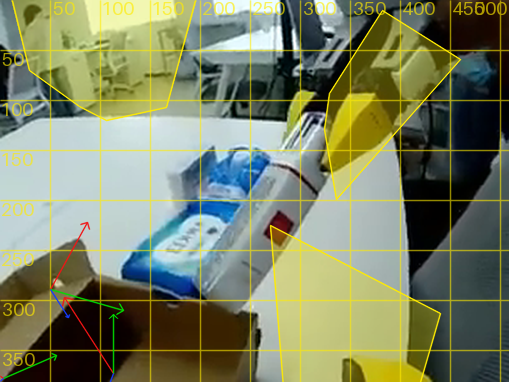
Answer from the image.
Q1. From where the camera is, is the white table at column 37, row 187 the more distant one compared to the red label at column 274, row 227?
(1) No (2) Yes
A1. 2

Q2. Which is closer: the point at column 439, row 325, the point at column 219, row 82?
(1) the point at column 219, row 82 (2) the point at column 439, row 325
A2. 2

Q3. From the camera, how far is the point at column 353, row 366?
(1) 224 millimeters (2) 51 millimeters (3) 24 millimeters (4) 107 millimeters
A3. 4

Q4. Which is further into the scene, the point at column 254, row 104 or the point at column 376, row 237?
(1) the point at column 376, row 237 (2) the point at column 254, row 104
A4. 2

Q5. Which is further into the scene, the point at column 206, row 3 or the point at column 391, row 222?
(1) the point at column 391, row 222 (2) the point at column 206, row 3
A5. 2

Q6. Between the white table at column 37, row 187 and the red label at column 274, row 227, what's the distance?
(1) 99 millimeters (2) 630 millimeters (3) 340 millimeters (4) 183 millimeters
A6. 2

